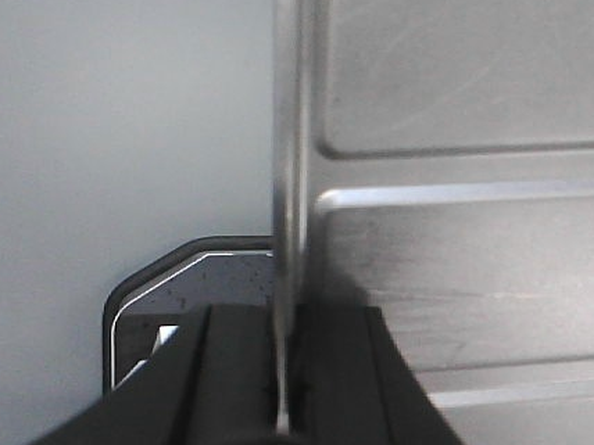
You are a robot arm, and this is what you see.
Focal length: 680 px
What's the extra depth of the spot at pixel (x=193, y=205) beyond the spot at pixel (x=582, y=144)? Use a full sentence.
The depth of the spot at pixel (x=193, y=205) exceeds that of the spot at pixel (x=582, y=144) by 33.0 in.
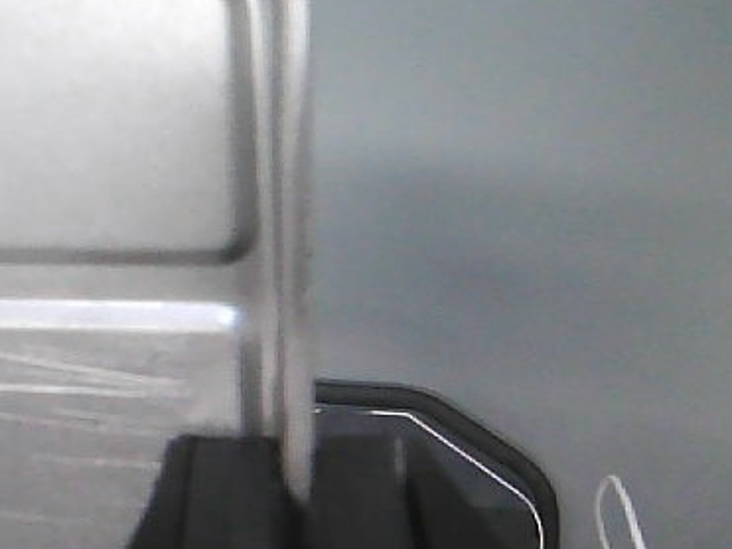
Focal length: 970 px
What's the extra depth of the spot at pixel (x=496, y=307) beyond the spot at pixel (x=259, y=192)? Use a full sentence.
The depth of the spot at pixel (x=496, y=307) exceeds that of the spot at pixel (x=259, y=192) by 32.6 in.
